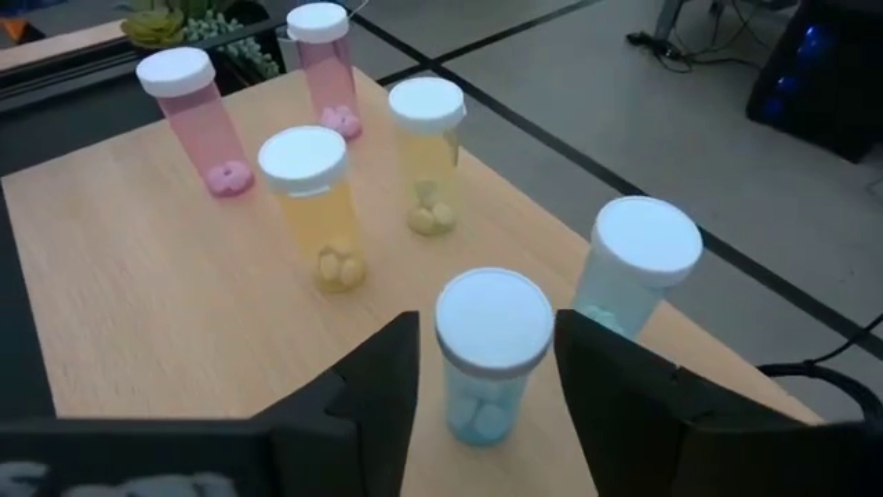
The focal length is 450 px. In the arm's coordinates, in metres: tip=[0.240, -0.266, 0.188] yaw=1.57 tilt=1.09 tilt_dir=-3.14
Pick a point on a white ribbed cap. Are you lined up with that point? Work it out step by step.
White ribbed cap: pixel (301, 156)
Going straight down, the gripper lands at: (486, 327)
Error right in the image ≈ -0.054 m
Error up in the image ≈ 0.052 m
Image right, in the arm's axes = (cos(yaw), sin(yaw)) = (cos(1.57), sin(1.57)) = (0.001, 1.000)
Image up, in the arm's axes = (-sin(yaw), cos(yaw)) = (-1.000, 0.001)
Move = error right × image right + error up × image up = -0.054 × (0.001, 1.000) + 0.052 × (-1.000, 0.001) = (-0.052, -0.054) m
Goal = tip + move = (0.240, -0.266) + (-0.052, -0.054) = (0.188, -0.320) m
Distance to move = √((-0.052)² + (-0.054)²) = 0.075 m
Lined up (within 0.02 m)? 0.075 ≥ 0.02, so no
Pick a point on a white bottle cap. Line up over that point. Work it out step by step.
White bottle cap: pixel (175, 71)
Going straight down, the gripper lands at: (486, 327)
Error right in the image ≈ -0.113 m
Error up in the image ≈ 0.106 m
Image right, in the arm's axes = (cos(yaw), sin(yaw)) = (cos(1.57), sin(1.57)) = (0.001, 1.000)
Image up, in the arm's axes = (-sin(yaw), cos(yaw)) = (-1.000, 0.001)
Move = error right × image right + error up × image up = -0.113 × (0.001, 1.000) + 0.106 × (-1.000, 0.001) = (-0.106, -0.113) m
Goal = tip + move = (0.240, -0.266) + (-0.106, -0.113) = (0.134, -0.379) m
Distance to move = √((-0.106)² + (-0.113)²) = 0.155 m
Already lined up (within 0.02 m)? 0.155 ≥ 0.02, so no
